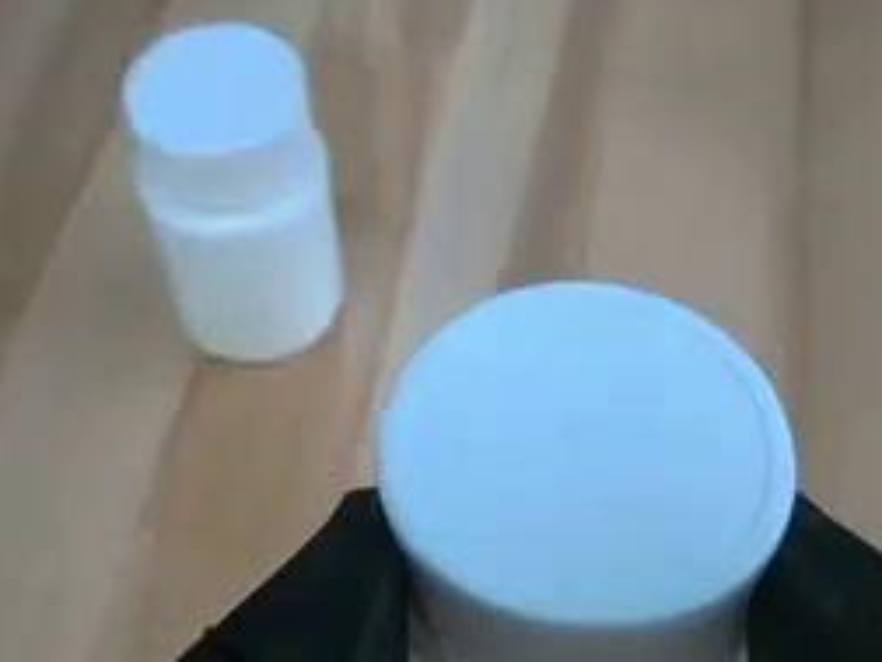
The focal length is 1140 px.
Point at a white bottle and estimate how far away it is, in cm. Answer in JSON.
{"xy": [229, 162], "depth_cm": 21.4}
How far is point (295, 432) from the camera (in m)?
0.258
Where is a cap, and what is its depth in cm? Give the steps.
Position in the image: (586, 439)
Opposite edges: (404, 548), (794, 448)
Apparent size = sqrt((794 - 404)^2 + (548 - 448)^2) = 403 px
Real size ≈ 3.2 cm
Depth = focal length * real size / apparent size = 1140 * 3.2 / 403 = 9.1 cm
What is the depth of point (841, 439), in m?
0.261
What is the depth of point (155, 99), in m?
0.217
